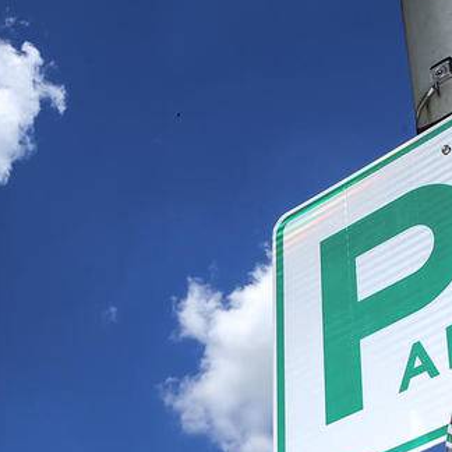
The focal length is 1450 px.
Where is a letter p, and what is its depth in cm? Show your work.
Position in the image: (394, 296)
Opposite edges: (327, 422), (447, 184)
Span in pixels = √((447 - 327)² + (422 - 184)²) = 267 px
Physical span ≈ 46.3 cm
Depth = focal length · physical span / span in pixels = 1450 · 46.3 / 267 = 251.4 cm
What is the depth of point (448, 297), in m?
2.362
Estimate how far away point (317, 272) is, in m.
2.714
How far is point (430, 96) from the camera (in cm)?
261.7
